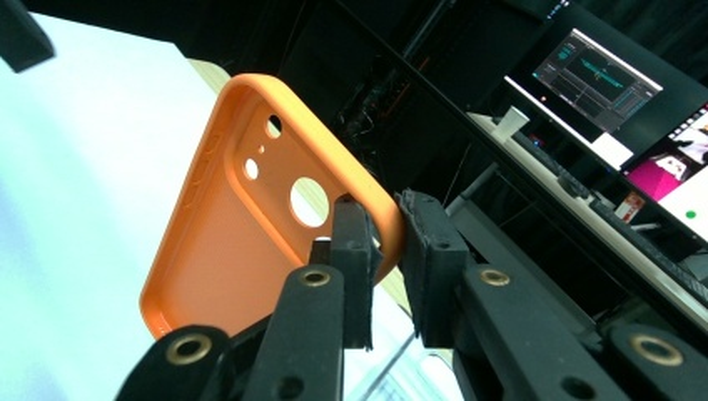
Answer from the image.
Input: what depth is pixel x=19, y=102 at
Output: I'd estimate 0.334 m.
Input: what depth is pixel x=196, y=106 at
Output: I'd estimate 0.495 m.
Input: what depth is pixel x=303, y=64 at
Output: I'd estimate 1.625 m.
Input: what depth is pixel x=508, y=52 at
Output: I'd estimate 1.474 m.
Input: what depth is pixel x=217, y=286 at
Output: I'd estimate 0.152 m.
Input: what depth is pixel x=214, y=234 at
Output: I'd estimate 0.137 m.
